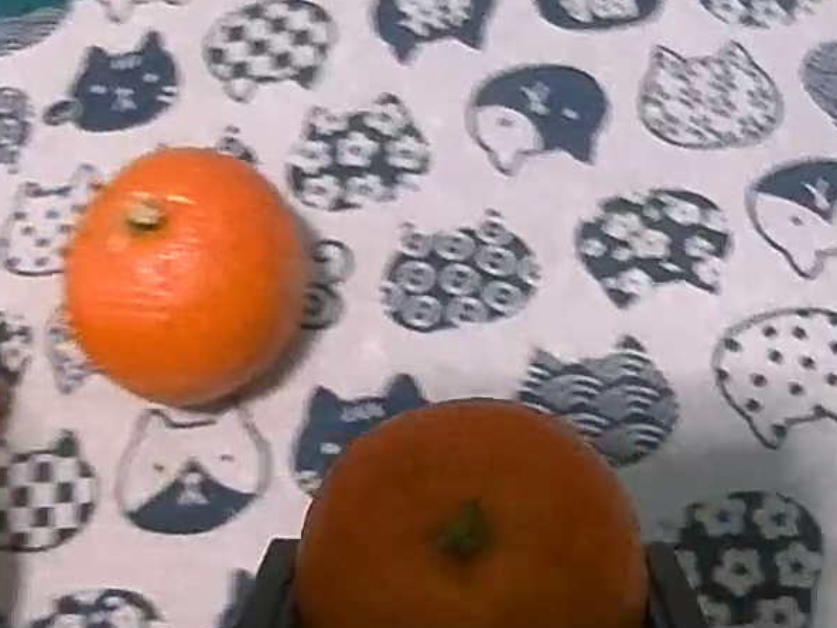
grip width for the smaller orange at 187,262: 2.3 in
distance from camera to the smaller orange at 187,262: 7.3 in
